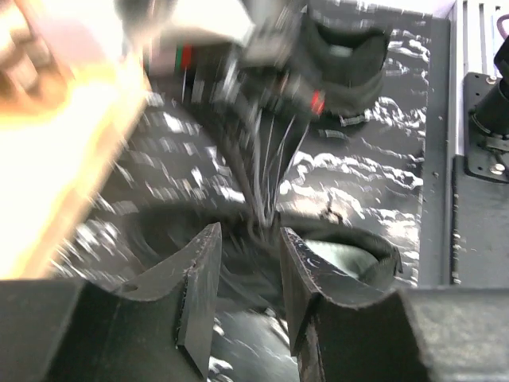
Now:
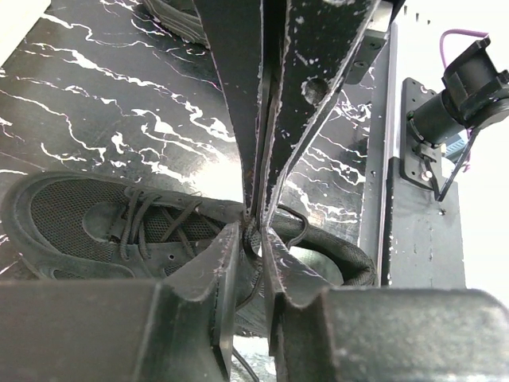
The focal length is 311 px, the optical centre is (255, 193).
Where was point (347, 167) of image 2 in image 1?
[402, 172]
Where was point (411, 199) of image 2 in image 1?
[481, 195]
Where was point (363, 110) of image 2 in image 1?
[416, 115]
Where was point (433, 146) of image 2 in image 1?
[505, 137]
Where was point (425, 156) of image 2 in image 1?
[493, 149]
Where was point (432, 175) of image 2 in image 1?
[504, 167]
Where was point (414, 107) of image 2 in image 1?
[477, 101]
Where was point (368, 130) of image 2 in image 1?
[424, 133]
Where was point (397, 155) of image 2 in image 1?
[460, 153]
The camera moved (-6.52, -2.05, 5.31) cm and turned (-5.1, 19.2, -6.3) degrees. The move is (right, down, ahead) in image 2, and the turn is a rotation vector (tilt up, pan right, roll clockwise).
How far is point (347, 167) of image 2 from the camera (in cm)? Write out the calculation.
Same point in image 1: (402, 172)
Lens distortion: small
Corrected for the turn = (402, 172) rotated by (5.1, -19.2, 6.3) degrees = (292, 157)
Shift in x = 292 - 347 = -55 px
Pixels from centre = 292 - 255 = 37 px
Depth = (focal length × move right - pixels from centre × move ahead) / shift = (311 × (-6.52) - 37 × 5.31) / (-55) = (-2027.72 - 196.47) / (-55) = -2224.19 / (-55) = 40.4 cm
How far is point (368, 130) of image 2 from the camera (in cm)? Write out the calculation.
Same point in image 1: (424, 133)
Lens distortion: small
Corrected for the turn = (424, 133) rotated by (5.1, -19.2, 6.3) degrees = (314, 124)
Shift in x = 314 - 368 = -54 px
Pixels from centre = 314 - 255 = 59 px
Depth = (focal length × move right - pixels from centre × move ahead) / shift = (311 × (-6.52) - 59 × 5.31) / (-54) = (-2027.72 - 313.29) / (-54) = -2341.01 / (-54) = 43.4 cm
